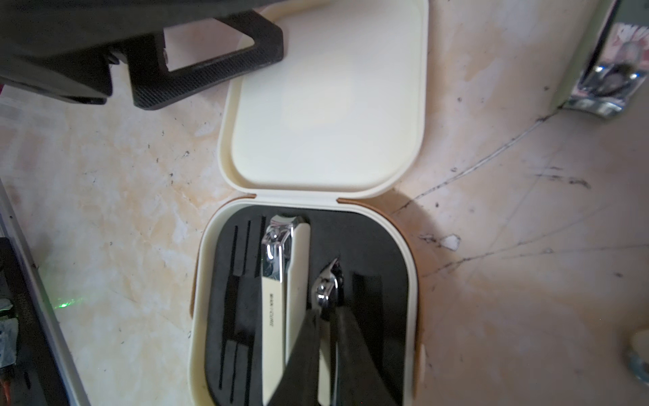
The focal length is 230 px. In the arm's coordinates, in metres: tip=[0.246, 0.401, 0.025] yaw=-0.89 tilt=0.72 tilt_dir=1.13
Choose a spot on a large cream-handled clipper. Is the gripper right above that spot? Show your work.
Large cream-handled clipper: pixel (274, 298)
Spot straight below the gripper: (324, 330)
Error right in the picture ≈ -0.022 m
Error up in the picture ≈ 0.010 m
Picture right, in the arm's axes = (cos(yaw), sin(yaw)) = (cos(-0.89), sin(-0.89)) = (0.629, -0.777)
Picture up, in the arm's axes = (-sin(yaw), cos(yaw)) = (0.777, 0.629)
Move = error right * picture right + error up * picture up = -0.022 * (0.629, -0.777) + 0.010 * (0.777, 0.629) = (-0.006, 0.023) m
New position = tip + move = (0.246, 0.401) + (-0.006, 0.023) = (0.240, 0.424) m
Length of the move = sqrt((-0.006)^2 + 0.023^2) = 0.024 m
Lined up (within 0.02 m)? 0.024 >= 0.02, so no
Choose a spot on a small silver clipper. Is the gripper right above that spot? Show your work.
Small silver clipper: pixel (328, 277)
Spot straight below the gripper: (324, 330)
Error right in the picture ≈ 0.002 m
Error up in the picture ≈ 0.019 m
Picture right, in the arm's axes = (cos(yaw), sin(yaw)) = (cos(-0.89), sin(-0.89)) = (0.629, -0.777)
Picture up, in the arm's axes = (-sin(yaw), cos(yaw)) = (0.777, 0.629)
Move = error right * picture right + error up * picture up = 0.002 * (0.629, -0.777) + 0.019 * (0.777, 0.629) = (0.016, 0.010) m
New position = tip + move = (0.246, 0.401) + (0.016, 0.010) = (0.262, 0.411) m
Length of the move = sqrt(0.016^2 + 0.010^2) = 0.019 m
Lined up (within 0.02 m)? 0.019 < 0.02, so yes
